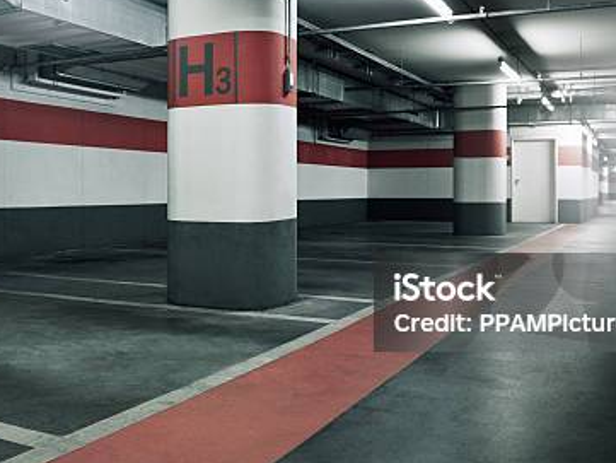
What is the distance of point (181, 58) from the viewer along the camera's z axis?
24.0ft

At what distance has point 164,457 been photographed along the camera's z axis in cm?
339

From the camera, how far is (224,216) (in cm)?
722

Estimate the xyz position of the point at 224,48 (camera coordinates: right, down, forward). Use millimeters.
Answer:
(-915, -1996, 7083)

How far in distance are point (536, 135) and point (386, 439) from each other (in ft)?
74.9

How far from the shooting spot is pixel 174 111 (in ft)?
24.3

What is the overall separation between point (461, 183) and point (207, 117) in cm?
1334

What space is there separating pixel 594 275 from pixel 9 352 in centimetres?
822

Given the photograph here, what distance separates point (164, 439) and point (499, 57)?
14144 mm

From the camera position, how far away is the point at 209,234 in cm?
732

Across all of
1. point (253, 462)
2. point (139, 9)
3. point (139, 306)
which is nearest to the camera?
point (253, 462)

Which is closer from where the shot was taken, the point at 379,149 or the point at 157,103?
the point at 157,103

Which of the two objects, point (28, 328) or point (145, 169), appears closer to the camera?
point (28, 328)

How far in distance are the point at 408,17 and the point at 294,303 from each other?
24.6ft

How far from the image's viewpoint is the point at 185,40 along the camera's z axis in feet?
23.9

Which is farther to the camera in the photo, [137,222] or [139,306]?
[137,222]

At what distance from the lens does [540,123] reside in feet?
77.1

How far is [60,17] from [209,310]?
5.21 meters

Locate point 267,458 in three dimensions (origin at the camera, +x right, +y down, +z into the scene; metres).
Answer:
(-0.21, 1.13, 3.39)

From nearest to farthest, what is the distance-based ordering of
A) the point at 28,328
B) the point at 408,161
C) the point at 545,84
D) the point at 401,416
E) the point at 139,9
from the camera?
1. the point at 401,416
2. the point at 28,328
3. the point at 139,9
4. the point at 545,84
5. the point at 408,161

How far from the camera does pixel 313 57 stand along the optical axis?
15.2 m

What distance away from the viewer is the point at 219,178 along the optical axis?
23.6 feet

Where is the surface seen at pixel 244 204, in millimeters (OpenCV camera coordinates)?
(-688, -300, 7153)
